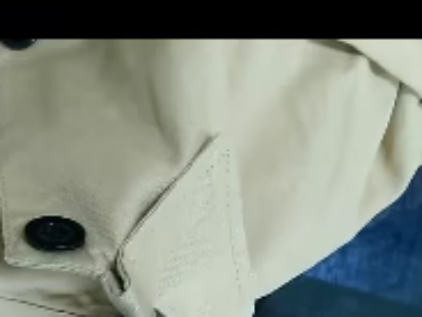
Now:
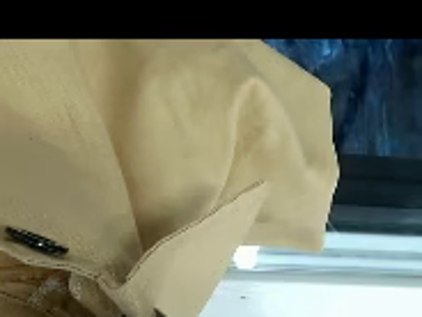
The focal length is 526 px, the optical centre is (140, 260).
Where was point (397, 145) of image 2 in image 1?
out of view
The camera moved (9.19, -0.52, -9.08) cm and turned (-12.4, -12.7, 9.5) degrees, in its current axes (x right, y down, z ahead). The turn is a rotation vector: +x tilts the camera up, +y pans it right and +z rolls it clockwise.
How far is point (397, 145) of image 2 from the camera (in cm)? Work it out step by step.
Match in image 1: out of view, so can't triangulate
Estimated depth ≈ 43.2 cm
